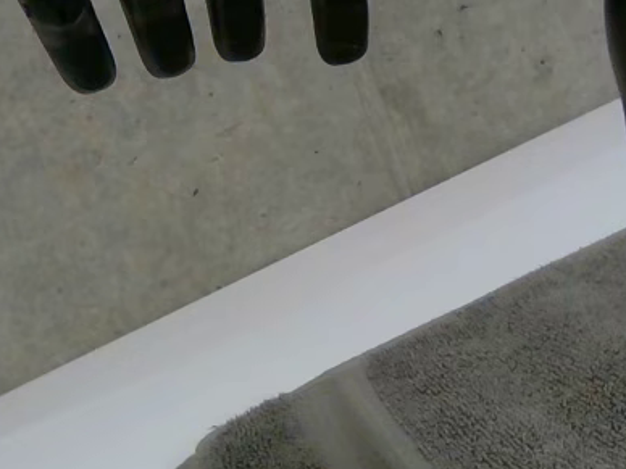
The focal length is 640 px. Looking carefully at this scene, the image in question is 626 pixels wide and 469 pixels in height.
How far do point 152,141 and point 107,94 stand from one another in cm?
5.8

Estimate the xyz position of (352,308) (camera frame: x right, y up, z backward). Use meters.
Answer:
(0.030, -0.056, -0.475)

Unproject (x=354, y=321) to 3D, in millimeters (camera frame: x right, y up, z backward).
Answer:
(30, -63, -452)

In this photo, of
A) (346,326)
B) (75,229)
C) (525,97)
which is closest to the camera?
(346,326)

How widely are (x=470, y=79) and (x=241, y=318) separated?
374 mm

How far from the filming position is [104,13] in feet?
1.945

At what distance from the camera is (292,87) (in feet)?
2.132

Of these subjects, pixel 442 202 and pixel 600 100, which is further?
pixel 600 100

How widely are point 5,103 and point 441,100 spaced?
0.431 m

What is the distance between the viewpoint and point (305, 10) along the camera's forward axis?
0.642 meters

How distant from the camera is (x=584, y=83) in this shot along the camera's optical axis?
29.18 inches

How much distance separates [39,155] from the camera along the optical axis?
597mm

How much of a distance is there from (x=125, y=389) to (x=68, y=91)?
11.05 inches

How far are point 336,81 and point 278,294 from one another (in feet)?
0.782

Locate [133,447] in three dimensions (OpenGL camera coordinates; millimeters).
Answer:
(-111, -133, -397)

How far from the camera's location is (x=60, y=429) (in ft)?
1.562

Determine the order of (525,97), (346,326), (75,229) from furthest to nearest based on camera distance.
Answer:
1. (525,97)
2. (75,229)
3. (346,326)

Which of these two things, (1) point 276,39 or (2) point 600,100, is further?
(2) point 600,100

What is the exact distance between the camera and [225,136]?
639mm

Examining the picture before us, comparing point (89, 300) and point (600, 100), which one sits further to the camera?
point (600, 100)

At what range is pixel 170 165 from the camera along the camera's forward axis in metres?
0.629

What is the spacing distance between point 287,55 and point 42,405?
396mm

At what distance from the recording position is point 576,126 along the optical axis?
70.4 cm
